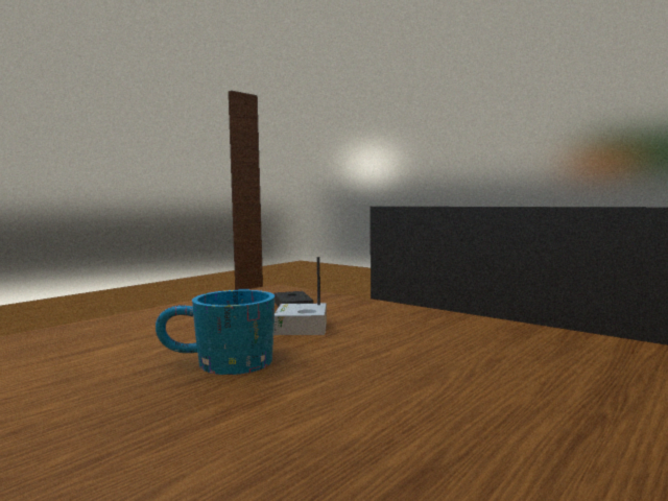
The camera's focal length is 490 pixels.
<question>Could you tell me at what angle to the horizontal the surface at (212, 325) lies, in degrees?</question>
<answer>87°.</answer>
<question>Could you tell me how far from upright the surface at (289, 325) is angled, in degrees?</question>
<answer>0°.</answer>
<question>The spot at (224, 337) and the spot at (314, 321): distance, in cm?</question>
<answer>15.4cm.</answer>
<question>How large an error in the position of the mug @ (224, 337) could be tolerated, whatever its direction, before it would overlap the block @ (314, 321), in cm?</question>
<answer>6.0cm.</answer>
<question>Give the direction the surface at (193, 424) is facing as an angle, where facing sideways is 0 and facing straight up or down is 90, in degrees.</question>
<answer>90°.</answer>
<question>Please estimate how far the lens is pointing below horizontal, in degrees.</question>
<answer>6°.</answer>
